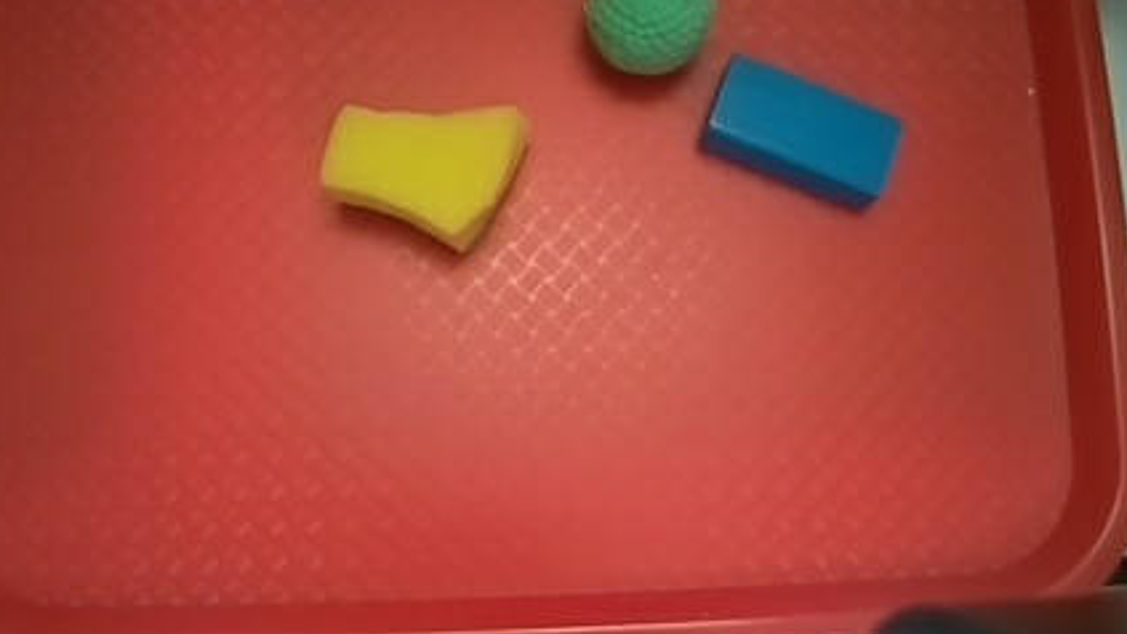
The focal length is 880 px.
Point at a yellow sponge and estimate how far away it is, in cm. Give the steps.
Position in the image: (424, 169)
Edge pixels: (336, 116), (508, 188)
Size in pixels = √((508 - 336)² + (188 - 116)²) = 186 px
True size ≈ 5.7 cm
Depth = focal length × true size / size in pixels = 880 × 5.7 / 186 = 27.0 cm
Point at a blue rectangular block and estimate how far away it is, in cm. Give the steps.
Position in the image: (800, 131)
Edge pixels: (715, 98), (891, 168)
Size in pixels = √((891 - 715)² + (168 - 98)²) = 189 px
True size ≈ 6.2 cm
Depth = focal length × true size / size in pixels = 880 × 6.2 / 189 = 28.9 cm
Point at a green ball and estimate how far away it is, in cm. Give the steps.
Position in the image: (654, 1)
Edge pixels: (584, 6), (718, 6)
Size in pixels = 718 - 584 = 134 px
True size ≈ 4.2 cm
Depth = focal length × true size / size in pixels = 880 × 4.2 / 134 = 27.6 cm
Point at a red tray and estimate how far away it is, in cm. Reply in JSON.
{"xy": [504, 446], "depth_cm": 29.4}
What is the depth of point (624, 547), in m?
0.292
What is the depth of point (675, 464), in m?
0.294
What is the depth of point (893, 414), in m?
0.295
